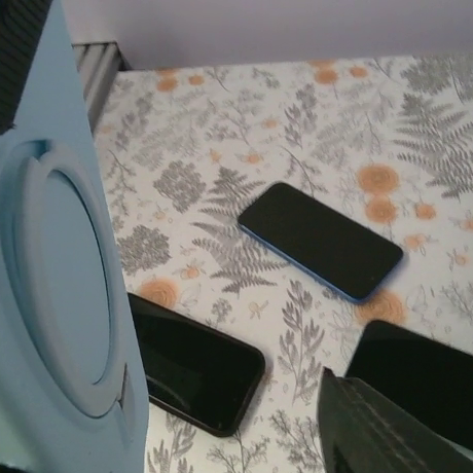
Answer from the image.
Can you estimate how long the phone at pixel [315, 237] is in cm? Leave out the unit.
Answer:
14.3
